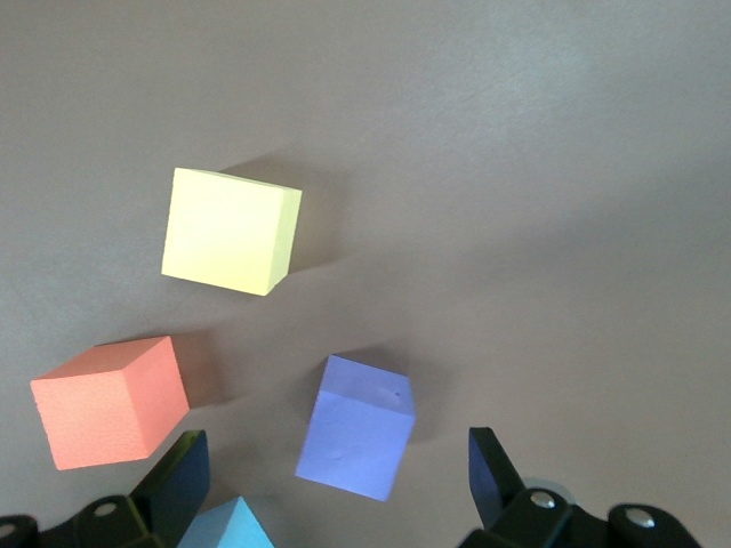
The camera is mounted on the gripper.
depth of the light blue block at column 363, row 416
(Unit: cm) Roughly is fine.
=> 26 cm
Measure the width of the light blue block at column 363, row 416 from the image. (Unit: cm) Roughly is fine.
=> 6 cm
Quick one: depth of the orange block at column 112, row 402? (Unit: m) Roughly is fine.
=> 0.26 m
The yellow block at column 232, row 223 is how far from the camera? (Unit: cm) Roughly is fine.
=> 24 cm
